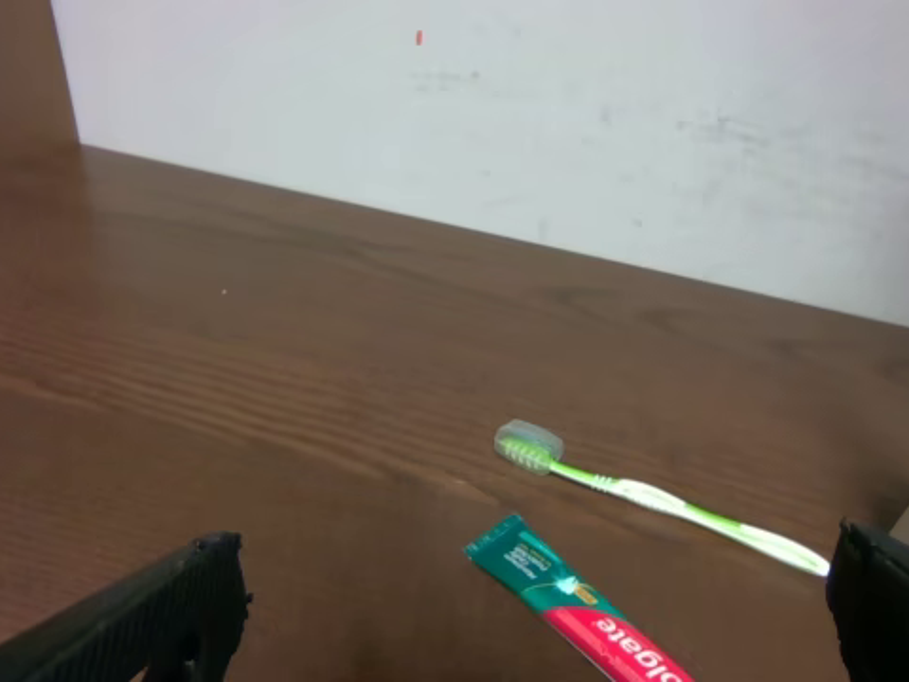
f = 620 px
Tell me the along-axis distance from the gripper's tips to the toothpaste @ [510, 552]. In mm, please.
Roughly 147 millimetres.
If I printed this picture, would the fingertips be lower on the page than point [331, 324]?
Yes.
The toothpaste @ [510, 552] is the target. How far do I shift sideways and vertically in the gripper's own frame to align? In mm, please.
The gripper should go 6 millimetres to the left and 145 millimetres down.
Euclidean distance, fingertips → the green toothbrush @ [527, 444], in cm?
Distance is 26.1 centimetres.
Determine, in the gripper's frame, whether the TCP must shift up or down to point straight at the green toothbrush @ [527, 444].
The gripper should go down.
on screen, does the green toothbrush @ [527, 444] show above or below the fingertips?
In the photo, the green toothbrush @ [527, 444] is above the fingertips.
